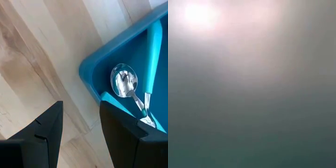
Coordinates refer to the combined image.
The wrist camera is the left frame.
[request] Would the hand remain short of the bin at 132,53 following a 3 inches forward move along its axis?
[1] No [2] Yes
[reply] [2] Yes
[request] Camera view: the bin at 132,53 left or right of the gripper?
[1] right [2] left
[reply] [1] right
